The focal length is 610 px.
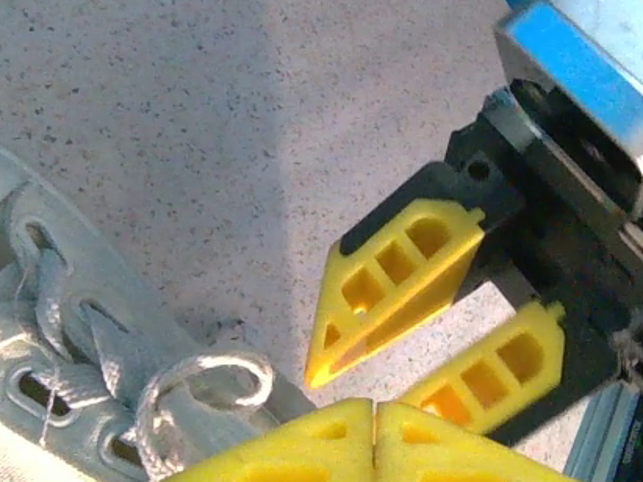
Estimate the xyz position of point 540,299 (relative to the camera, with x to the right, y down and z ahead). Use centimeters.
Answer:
(5.5, 1.5, 15.1)

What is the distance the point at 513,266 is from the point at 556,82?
0.298ft

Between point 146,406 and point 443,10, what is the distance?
1.478 ft

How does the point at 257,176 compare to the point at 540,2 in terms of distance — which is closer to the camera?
the point at 540,2

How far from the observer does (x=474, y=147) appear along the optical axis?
0.171 meters

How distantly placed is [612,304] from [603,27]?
0.072 metres

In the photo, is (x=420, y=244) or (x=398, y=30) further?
(x=398, y=30)

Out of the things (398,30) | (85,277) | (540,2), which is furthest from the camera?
(398,30)

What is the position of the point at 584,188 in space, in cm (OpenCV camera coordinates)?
(6.8, -1.4, 15.3)

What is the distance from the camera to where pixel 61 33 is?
0.284 meters

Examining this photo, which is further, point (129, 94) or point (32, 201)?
point (129, 94)

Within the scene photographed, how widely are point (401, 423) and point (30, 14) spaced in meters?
0.272

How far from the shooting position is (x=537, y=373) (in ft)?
0.481

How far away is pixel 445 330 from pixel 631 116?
29.5 cm

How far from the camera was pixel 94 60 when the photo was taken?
29.1 centimetres

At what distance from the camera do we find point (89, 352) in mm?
182

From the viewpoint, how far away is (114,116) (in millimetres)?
288

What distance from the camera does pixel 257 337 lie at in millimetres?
300

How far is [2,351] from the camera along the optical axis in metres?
0.180

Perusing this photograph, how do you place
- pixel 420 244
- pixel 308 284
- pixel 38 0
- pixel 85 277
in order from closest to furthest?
pixel 420 244
pixel 85 277
pixel 38 0
pixel 308 284

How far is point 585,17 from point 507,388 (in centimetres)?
8.7

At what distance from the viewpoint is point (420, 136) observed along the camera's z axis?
43.3 centimetres

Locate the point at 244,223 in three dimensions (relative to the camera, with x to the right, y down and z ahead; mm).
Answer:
(-39, -9, 316)
